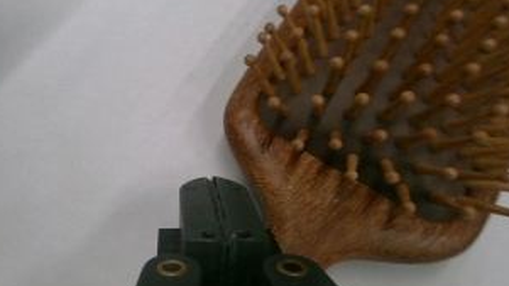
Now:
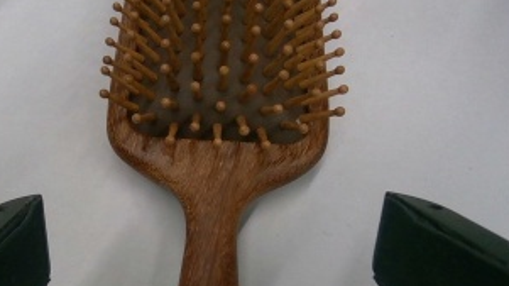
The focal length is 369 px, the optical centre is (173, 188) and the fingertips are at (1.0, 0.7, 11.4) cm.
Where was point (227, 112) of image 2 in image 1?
[375, 148]
